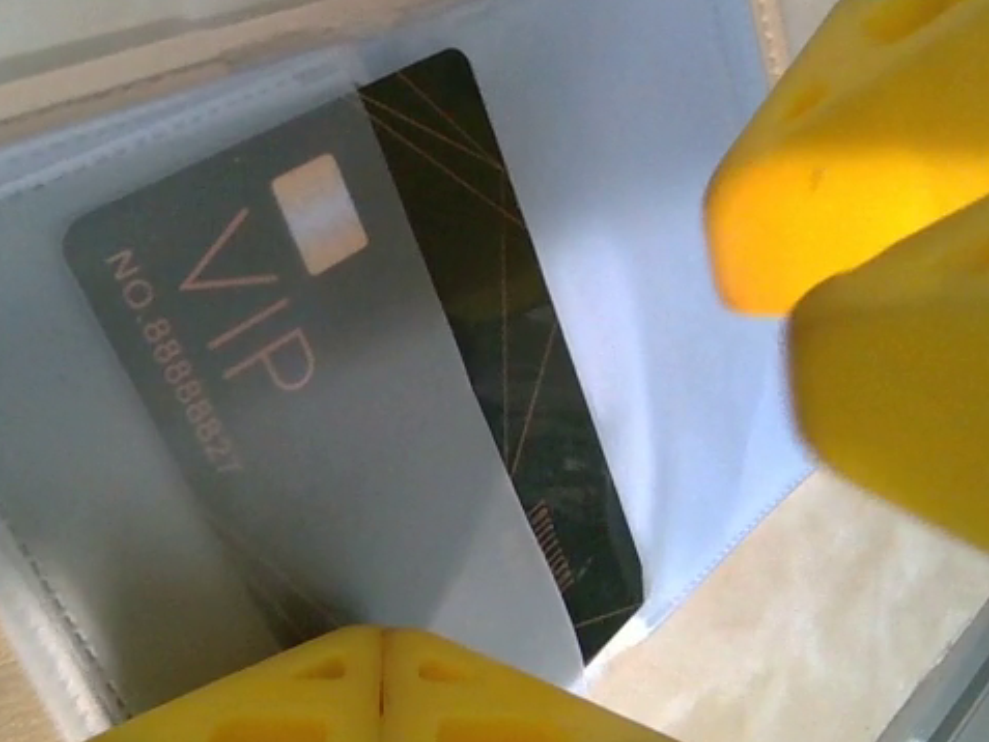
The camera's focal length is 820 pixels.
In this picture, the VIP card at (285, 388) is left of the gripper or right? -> left
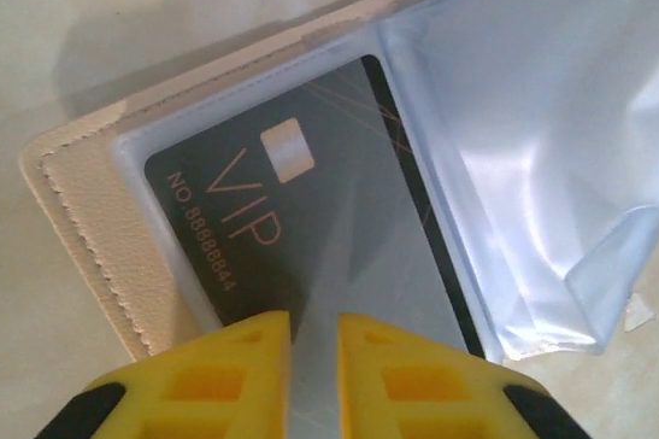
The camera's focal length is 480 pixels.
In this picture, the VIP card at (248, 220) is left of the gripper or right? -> left
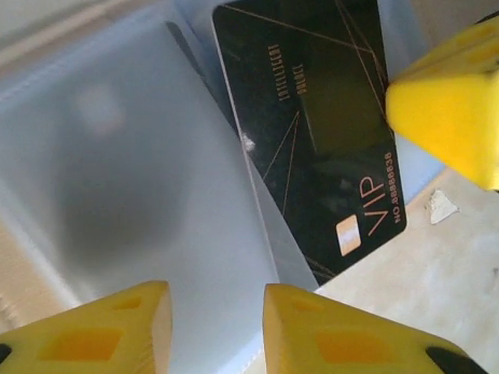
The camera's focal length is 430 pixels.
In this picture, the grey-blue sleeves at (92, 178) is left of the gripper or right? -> left
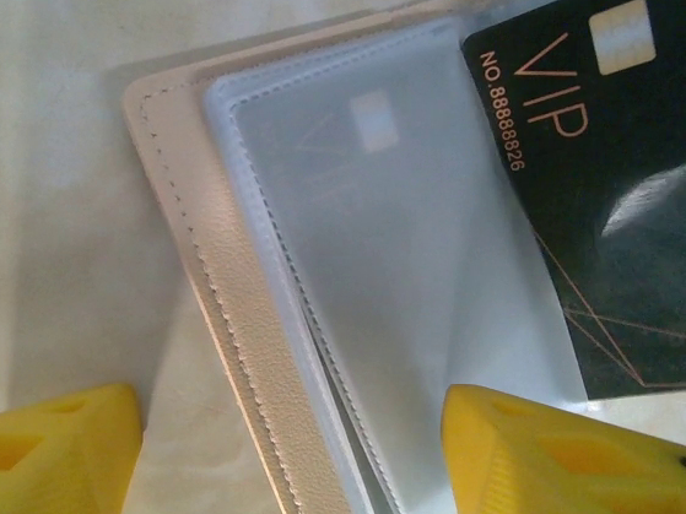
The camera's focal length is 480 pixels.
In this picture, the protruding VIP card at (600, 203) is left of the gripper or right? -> right
